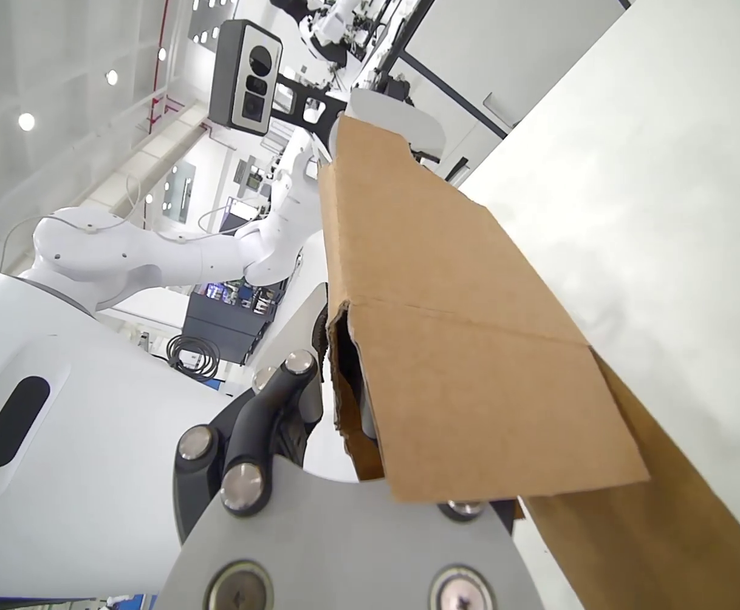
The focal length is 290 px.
Compared to point [462, 505], how much farther from the lens is point [606, 173]?
Options: 11.3 in | 5.6 in

11.3 in

Compared to point [422, 353], how much farther from the lens is point [208, 132]?
Options: 446.9 in | 117.7 in | 229.3 in | 60.4 in

229.3 in

Compared to point [575, 206], how much farther from the lens is point [450, 59]?
Options: 7.0 in | 10.3 in | 4.7 in | 15.2 in

10.3 in

